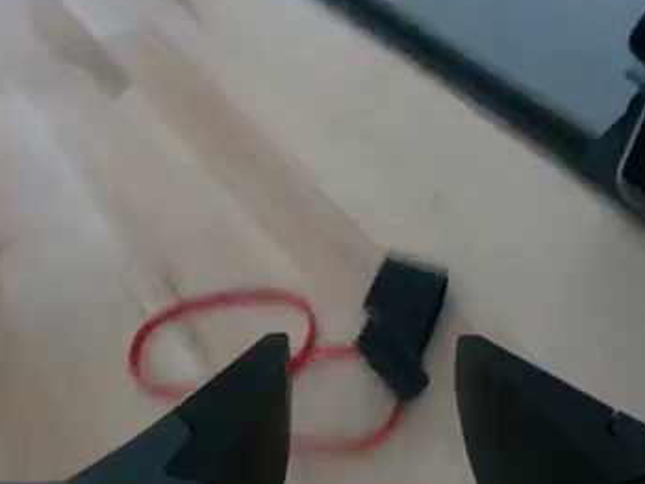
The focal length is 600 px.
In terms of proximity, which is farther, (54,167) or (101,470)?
(54,167)

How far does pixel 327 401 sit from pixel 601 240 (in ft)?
0.330

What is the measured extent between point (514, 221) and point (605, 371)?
57mm

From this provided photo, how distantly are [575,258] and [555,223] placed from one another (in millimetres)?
15

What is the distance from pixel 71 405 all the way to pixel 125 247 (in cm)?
5.9

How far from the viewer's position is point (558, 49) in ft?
3.970

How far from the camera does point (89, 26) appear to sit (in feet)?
1.011

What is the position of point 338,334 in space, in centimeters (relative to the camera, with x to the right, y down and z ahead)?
(0.5, 2.8, 18.4)

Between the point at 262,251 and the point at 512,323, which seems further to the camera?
the point at 262,251

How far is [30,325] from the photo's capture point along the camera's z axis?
0.203m

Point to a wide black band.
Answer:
[399, 329]

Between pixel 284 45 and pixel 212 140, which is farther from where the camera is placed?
pixel 284 45

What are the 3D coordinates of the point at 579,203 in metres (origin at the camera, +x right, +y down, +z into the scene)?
(0.085, -0.013, 0.200)

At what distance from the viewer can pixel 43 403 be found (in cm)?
18.5

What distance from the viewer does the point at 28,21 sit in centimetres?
32.0

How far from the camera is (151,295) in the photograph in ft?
0.667

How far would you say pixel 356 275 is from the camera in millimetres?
196

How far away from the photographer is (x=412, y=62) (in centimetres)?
25.5
